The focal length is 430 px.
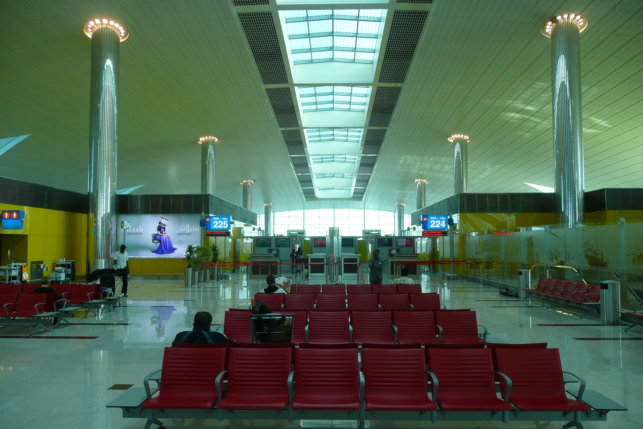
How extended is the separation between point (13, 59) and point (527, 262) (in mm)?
18430

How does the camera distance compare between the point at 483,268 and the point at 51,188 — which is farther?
the point at 483,268

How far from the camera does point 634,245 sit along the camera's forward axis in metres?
9.30

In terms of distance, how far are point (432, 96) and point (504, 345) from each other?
17.0 m

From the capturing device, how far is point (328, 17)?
15.8 metres

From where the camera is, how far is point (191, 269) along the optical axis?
17656mm

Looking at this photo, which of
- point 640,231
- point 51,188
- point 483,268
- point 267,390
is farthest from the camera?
point 483,268

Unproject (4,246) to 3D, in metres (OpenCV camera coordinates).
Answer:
(-11.31, 1.14, 15.30)

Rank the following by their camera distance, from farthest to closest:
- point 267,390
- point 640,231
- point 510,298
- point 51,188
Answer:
point 51,188 → point 510,298 → point 640,231 → point 267,390

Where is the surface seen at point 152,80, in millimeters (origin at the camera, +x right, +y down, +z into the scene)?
(-6604, -5215, 16766)

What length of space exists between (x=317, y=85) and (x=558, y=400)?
16646 mm

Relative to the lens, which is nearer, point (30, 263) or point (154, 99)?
point (30, 263)

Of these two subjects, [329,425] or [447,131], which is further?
[447,131]

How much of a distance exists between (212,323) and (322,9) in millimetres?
10512

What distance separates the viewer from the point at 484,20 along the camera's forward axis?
1302cm

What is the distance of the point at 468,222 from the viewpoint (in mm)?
21656

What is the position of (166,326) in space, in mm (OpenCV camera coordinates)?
(-3236, 2325, 8945)

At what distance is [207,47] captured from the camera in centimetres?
1488

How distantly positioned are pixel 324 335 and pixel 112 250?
10650 millimetres

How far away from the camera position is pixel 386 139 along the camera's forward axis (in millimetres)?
26969

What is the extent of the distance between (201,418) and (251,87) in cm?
1661

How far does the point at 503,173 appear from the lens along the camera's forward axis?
30234 millimetres

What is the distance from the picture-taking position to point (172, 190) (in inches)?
1537
